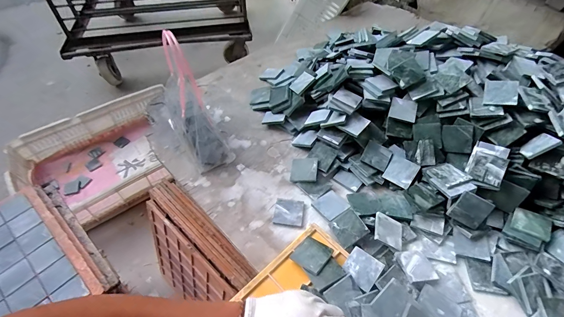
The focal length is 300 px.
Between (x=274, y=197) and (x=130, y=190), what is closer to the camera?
(x=274, y=197)

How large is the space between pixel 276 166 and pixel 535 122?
44.1 centimetres

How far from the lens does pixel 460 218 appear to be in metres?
0.466

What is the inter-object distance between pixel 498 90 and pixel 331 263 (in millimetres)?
408

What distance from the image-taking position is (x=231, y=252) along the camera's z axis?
61.1 cm

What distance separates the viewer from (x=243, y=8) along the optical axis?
3.990 feet

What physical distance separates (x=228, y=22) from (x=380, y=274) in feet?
3.861

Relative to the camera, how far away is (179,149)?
1.908ft

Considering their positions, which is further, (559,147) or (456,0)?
(456,0)

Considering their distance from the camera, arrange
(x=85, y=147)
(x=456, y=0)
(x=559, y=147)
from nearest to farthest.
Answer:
(x=559, y=147) < (x=456, y=0) < (x=85, y=147)

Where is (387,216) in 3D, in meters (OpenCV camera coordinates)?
(0.173, 0.095, 0.489)

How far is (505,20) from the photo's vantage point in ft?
2.654

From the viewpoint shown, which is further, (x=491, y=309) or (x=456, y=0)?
(x=456, y=0)

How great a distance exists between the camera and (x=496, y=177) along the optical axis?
1.570 ft

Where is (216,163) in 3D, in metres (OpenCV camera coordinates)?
(-0.123, 0.009, 0.564)

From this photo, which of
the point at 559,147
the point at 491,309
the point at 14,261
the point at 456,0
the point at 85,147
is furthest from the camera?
the point at 85,147

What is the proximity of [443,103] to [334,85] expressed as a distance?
200 millimetres

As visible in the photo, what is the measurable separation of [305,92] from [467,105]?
0.968ft

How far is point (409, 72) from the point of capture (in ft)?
1.837

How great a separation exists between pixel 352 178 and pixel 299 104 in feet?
0.605

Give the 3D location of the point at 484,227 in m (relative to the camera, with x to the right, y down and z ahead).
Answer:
(0.320, 0.109, 0.472)

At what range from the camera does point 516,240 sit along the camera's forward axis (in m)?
0.460
